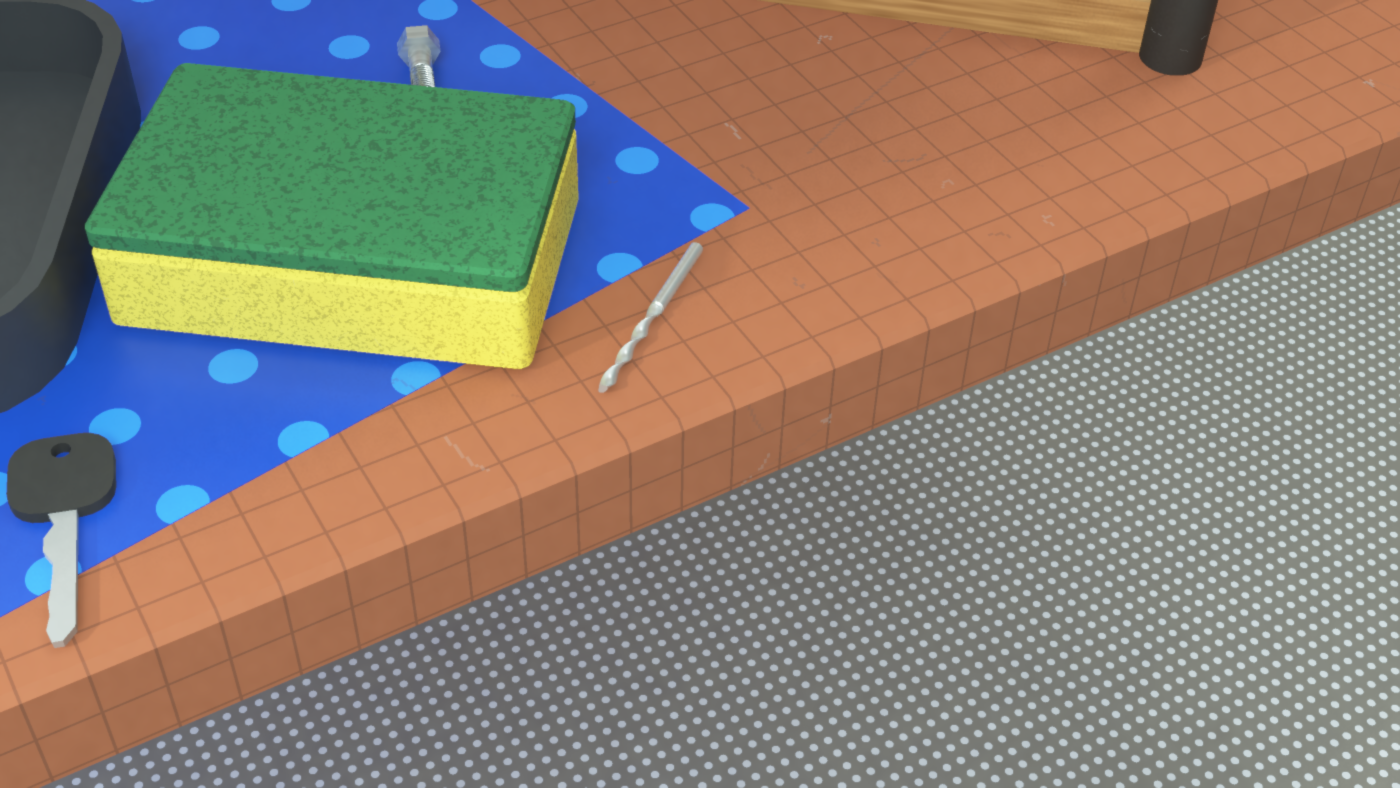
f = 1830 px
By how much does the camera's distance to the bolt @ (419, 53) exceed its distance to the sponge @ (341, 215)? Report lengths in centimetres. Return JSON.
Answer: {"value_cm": 7.8}
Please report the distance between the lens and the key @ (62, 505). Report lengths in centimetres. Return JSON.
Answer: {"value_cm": 36.0}
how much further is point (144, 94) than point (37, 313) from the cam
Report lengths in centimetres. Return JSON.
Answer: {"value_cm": 8.3}
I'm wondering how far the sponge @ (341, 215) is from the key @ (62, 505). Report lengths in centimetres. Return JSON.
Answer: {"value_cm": 8.1}
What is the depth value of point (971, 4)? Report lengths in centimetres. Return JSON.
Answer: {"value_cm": 48.2}
